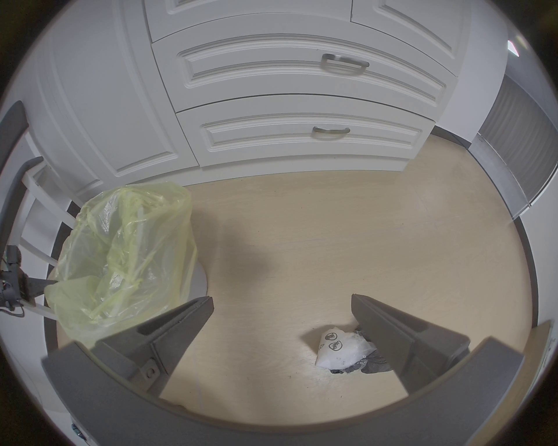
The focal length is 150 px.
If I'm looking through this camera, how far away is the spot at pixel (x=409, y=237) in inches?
That's 14.9 in.
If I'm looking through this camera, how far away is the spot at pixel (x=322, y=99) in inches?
That's 11.3 in.
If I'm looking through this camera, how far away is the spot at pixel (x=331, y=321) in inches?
That's 11.3 in.
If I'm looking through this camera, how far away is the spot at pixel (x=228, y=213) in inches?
That's 17.1 in.
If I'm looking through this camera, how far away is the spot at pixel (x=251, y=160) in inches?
That's 17.5 in.
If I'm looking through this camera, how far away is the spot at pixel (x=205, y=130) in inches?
That's 13.0 in.
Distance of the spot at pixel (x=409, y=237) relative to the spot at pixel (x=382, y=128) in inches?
They're about 13.6 in apart.
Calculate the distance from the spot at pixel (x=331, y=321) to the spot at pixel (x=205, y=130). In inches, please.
Estimated: 21.8 in.
